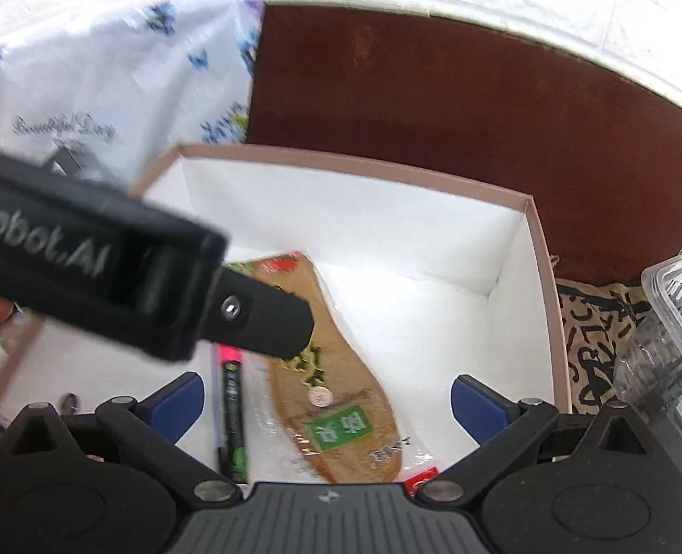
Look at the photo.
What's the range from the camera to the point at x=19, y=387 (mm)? 164 mm
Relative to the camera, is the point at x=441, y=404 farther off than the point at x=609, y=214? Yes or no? no
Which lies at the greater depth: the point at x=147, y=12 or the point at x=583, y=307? the point at x=583, y=307
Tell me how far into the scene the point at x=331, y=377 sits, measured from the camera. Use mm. 277 mm
